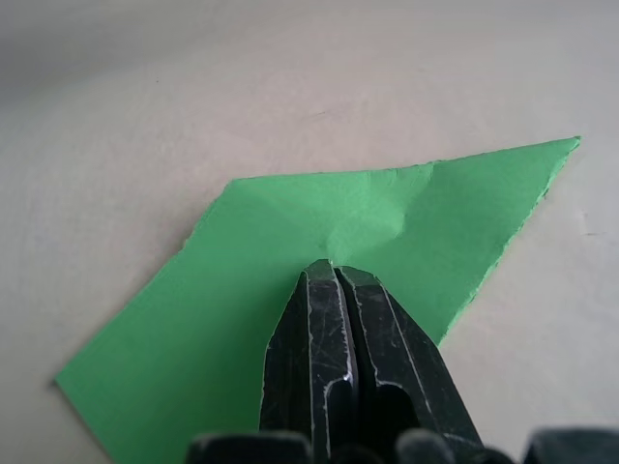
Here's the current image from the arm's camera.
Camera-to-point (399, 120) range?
about 0.132 metres
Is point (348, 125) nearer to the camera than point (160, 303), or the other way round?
point (160, 303)
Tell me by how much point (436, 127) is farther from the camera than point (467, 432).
about 0.072 metres
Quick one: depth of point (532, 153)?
about 0.112 metres
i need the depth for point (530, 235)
about 0.100 metres
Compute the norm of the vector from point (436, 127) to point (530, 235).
about 0.047 metres
